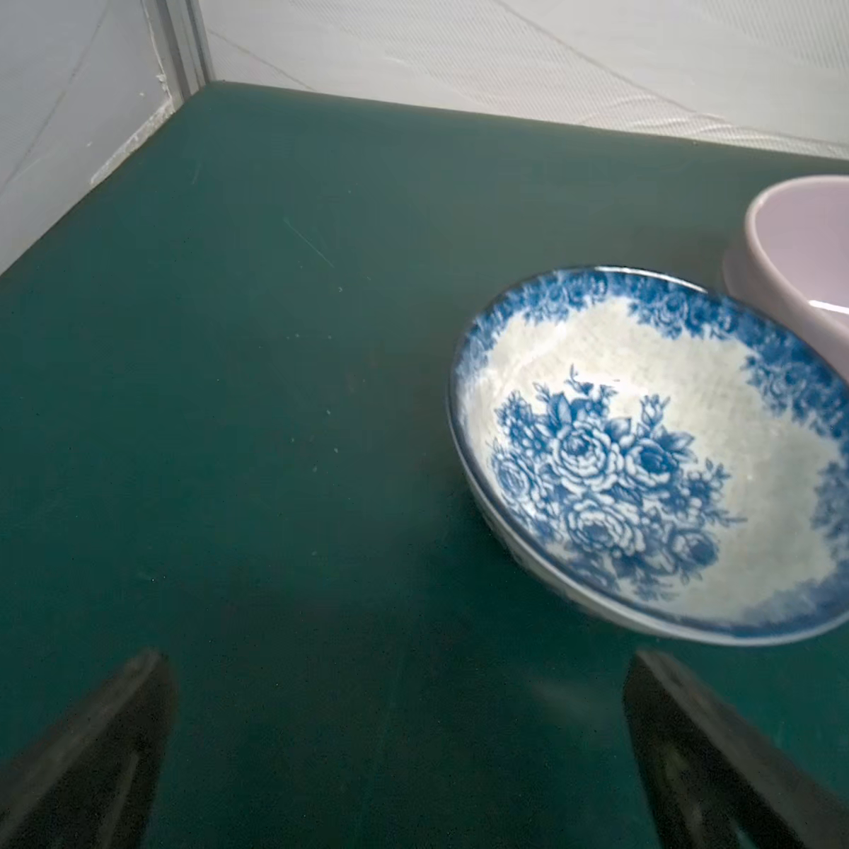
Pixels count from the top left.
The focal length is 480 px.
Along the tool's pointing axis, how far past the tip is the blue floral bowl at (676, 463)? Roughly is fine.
8 cm.

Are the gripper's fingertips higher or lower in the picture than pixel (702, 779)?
Higher.

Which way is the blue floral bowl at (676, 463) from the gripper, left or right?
Right.

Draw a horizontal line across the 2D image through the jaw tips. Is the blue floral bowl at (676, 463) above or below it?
Above.

